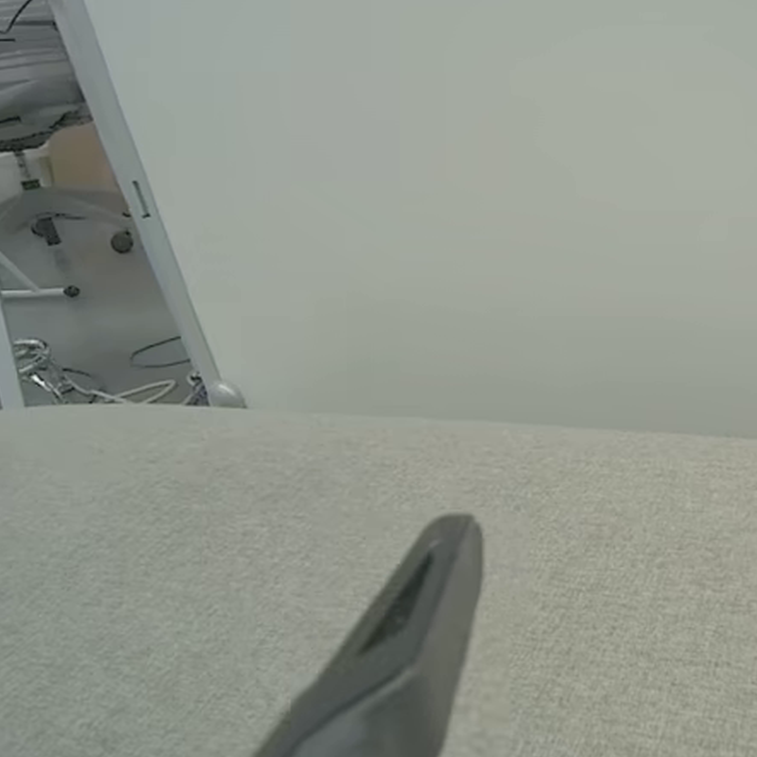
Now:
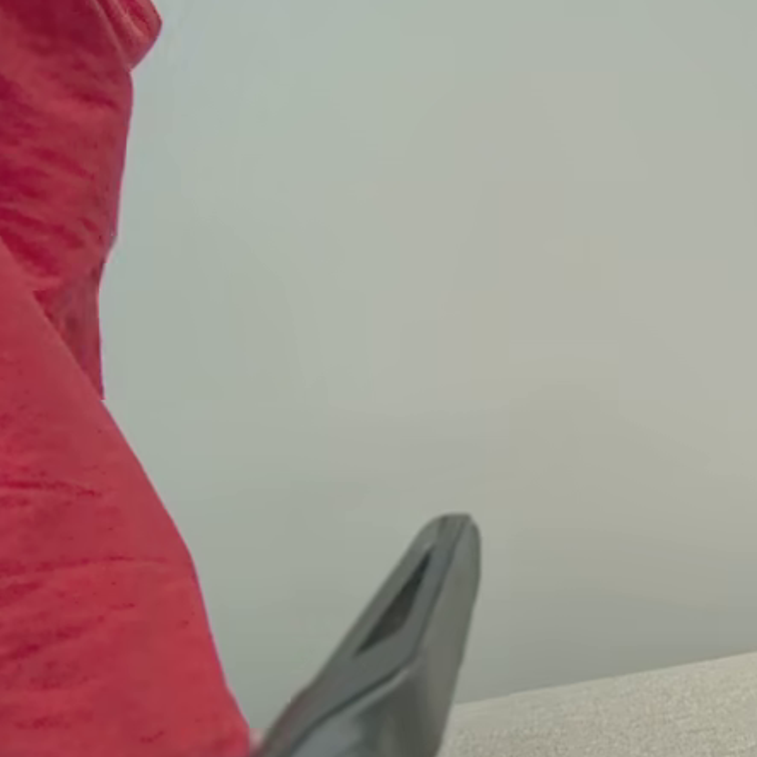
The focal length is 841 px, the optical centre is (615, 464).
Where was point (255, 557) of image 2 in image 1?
[610, 261]
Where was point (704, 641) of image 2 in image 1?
out of view
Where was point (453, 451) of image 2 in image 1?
out of view
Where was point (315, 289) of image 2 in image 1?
out of view
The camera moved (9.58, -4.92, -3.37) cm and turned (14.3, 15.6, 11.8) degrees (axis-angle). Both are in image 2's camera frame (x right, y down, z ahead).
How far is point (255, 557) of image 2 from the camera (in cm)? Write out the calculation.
Same point in image 1: (610, 261)
Lens distortion: small
Without the rotation = (610, 261) rotated by (-14.3, -15.6, -11.8) degrees = (358, 500)
Disparity in x = 358 - 255 = 103 px
Pixels from centre = 358 - 615 = -257 px
Depth = (focal length × move right - pixels from centre × move ahead) / disparity = (841 × 9.58 - (-257) × (-3.37)) / 103 = (8056.78 - 866.09) / 103 = 7190.69 / 103 = 69.8 cm
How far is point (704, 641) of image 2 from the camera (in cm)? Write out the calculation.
Same point in image 1: out of view, so can't triangulate
Estimated depth ≈ 69.8 cm
